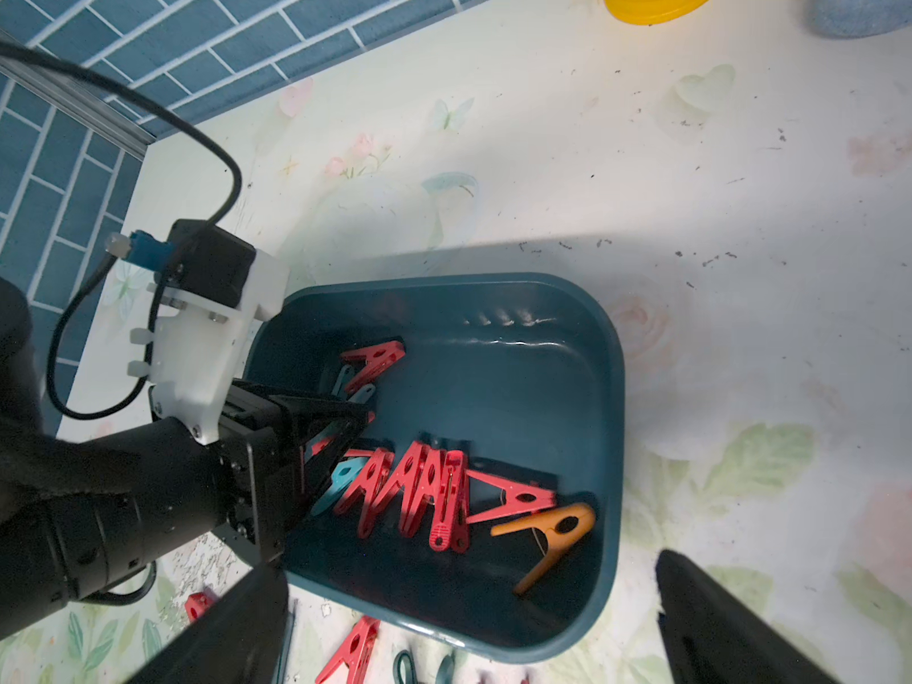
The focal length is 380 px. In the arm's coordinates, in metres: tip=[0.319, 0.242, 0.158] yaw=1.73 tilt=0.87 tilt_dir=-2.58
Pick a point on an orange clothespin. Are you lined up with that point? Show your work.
Orange clothespin: pixel (544, 521)
Going straight down, the gripper lands at: (563, 530)
Error right in the image: about -0.011 m
Error up in the image: about 0.004 m
Image right, in the arm's axes = (cos(yaw), sin(yaw)) = (cos(1.73), sin(1.73)) = (-0.159, 0.987)
Image up, in the arm's axes = (-sin(yaw), cos(yaw)) = (-0.987, -0.159)
Move = error right * image right + error up * image up = -0.011 * (-0.159, 0.987) + 0.004 * (-0.987, -0.159) = (-0.002, -0.011) m
New position = tip + move = (0.319, 0.242) + (-0.002, -0.011) = (0.317, 0.231) m
Distance to move = sqrt((-0.002)^2 + (-0.011)^2) = 0.011 m
Lined up (within 0.02 m)? 0.011 < 0.02, so yes
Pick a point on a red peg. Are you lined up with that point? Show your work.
Red peg: pixel (381, 354)
Going straight down, the gripper lands at: (563, 530)
Error right in the image: about -0.130 m
Error up in the image: about 0.109 m
Image right, in the arm's axes = (cos(yaw), sin(yaw)) = (cos(1.73), sin(1.73)) = (-0.159, 0.987)
Image up, in the arm's axes = (-sin(yaw), cos(yaw)) = (-0.987, -0.159)
Move = error right * image right + error up * image up = -0.130 * (-0.159, 0.987) + 0.109 * (-0.987, -0.159) = (-0.087, -0.146) m
New position = tip + move = (0.319, 0.242) + (-0.087, -0.146) = (0.232, 0.096) m
Distance to move = sqrt((-0.087)^2 + (-0.146)^2) = 0.170 m
Lined up (within 0.02 m)? 0.170 >= 0.02, so no
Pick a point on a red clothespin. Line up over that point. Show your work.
Red clothespin: pixel (354, 651)
Going straight down, the gripper lands at: (563, 530)
Error right in the image: about -0.137 m
Error up in the image: about -0.073 m
Image right, in the arm's axes = (cos(yaw), sin(yaw)) = (cos(1.73), sin(1.73)) = (-0.159, 0.987)
Image up, in the arm's axes = (-sin(yaw), cos(yaw)) = (-0.987, -0.159)
Move = error right * image right + error up * image up = -0.137 * (-0.159, 0.987) + (-0.073) * (-0.987, -0.159) = (0.094, -0.124) m
New position = tip + move = (0.319, 0.242) + (0.094, -0.124) = (0.413, 0.118) m
Distance to move = sqrt(0.094^2 + (-0.124)^2) = 0.156 m
Lined up to begin with (within 0.02 m)? 0.156 >= 0.02, so no
